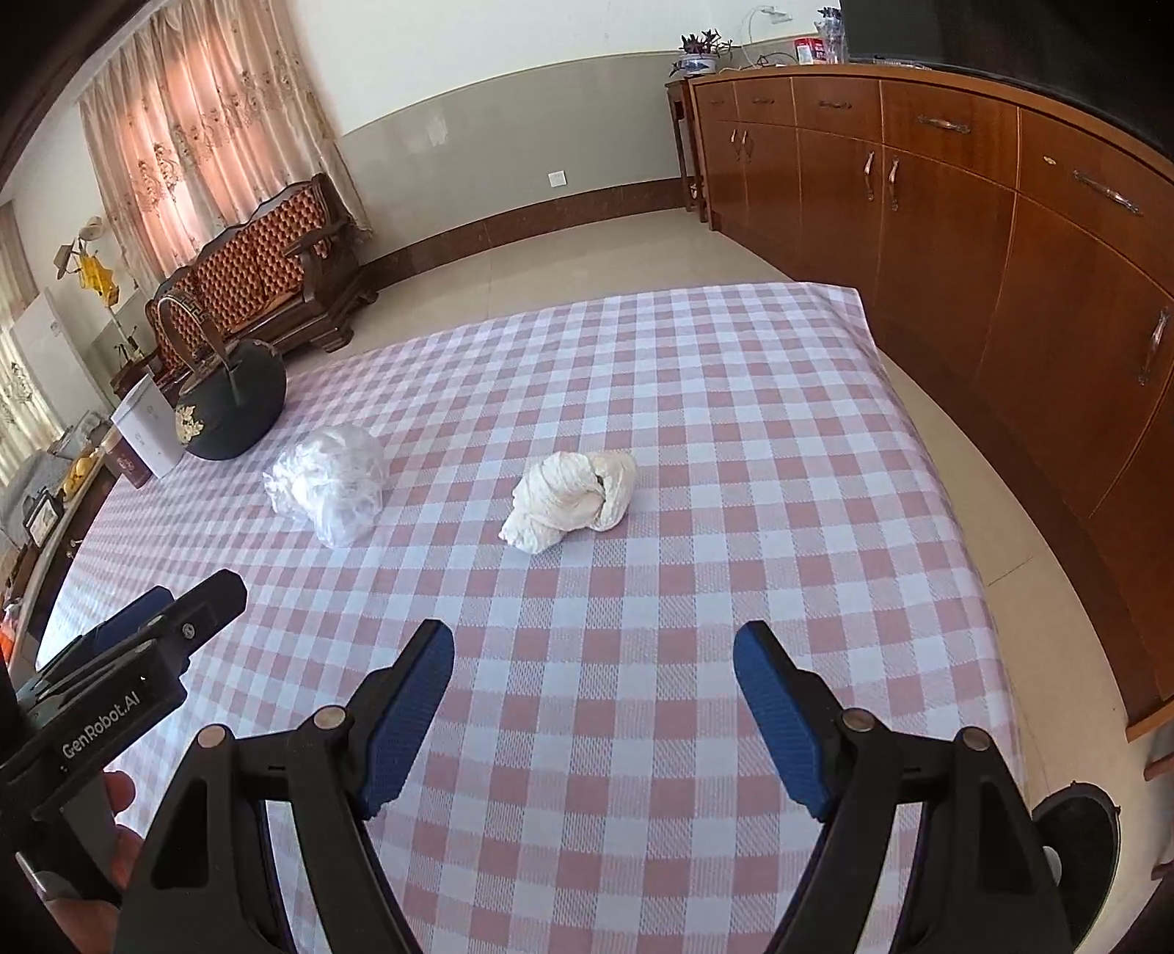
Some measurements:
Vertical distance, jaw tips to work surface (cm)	4.1
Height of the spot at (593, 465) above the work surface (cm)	3.6
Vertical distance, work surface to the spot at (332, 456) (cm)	5.0
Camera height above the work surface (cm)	16.0
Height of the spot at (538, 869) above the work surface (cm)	0.0
